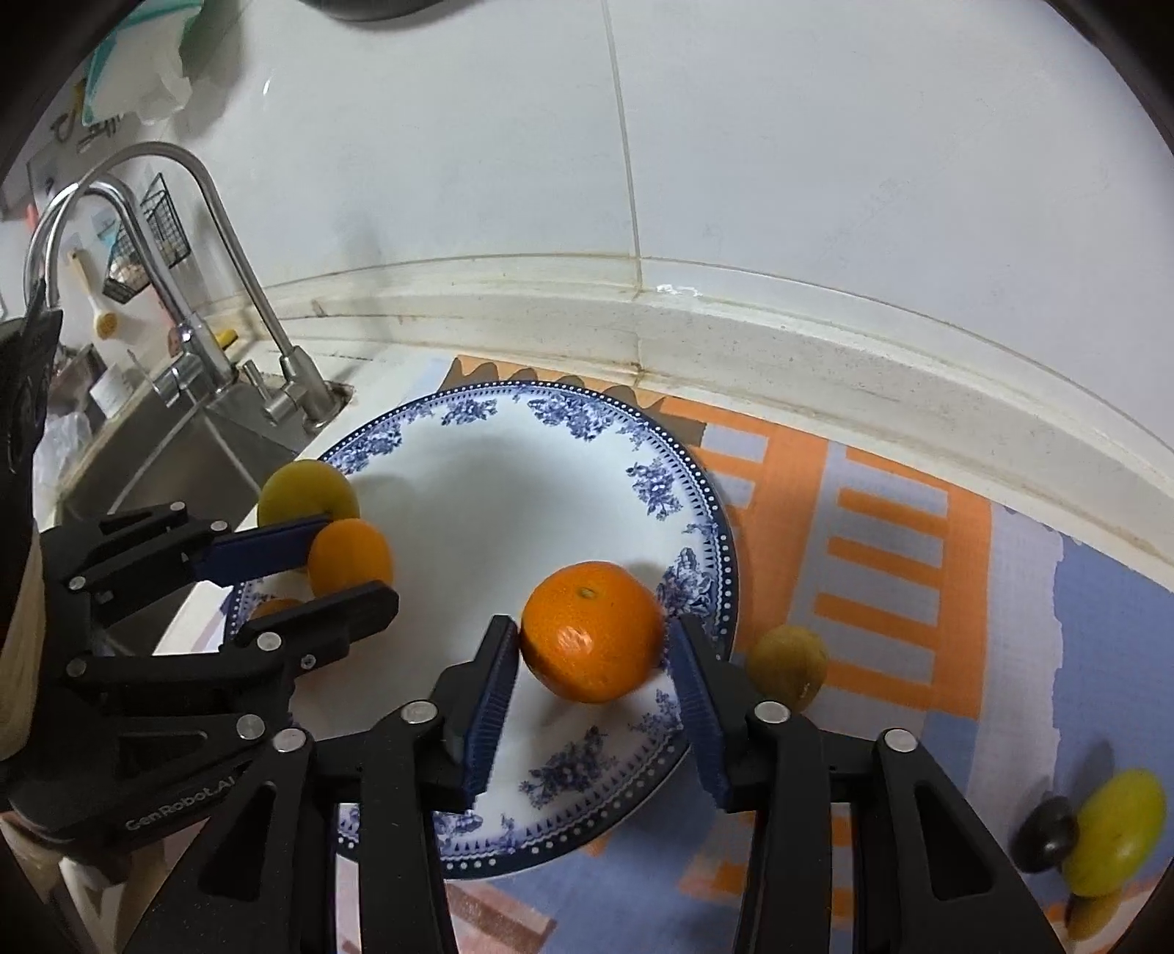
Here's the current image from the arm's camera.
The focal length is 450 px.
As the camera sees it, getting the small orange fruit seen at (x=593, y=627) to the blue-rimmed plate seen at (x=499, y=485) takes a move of 41mm left, 39mm up and 86mm forward.
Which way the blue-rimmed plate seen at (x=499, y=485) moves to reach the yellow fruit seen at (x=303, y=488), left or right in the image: left.
